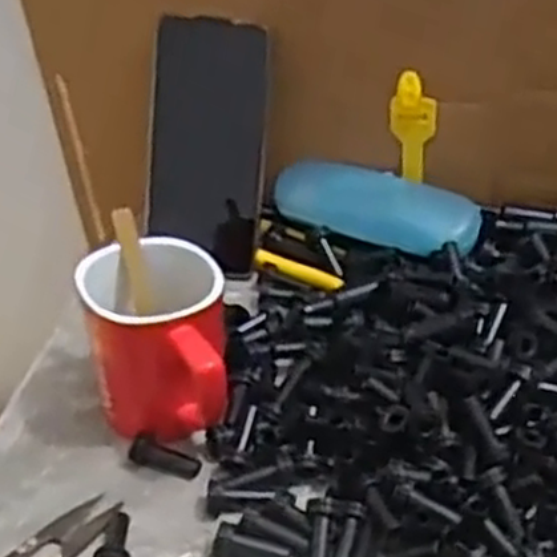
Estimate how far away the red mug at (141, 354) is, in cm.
51.8
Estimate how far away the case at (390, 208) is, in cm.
66.3
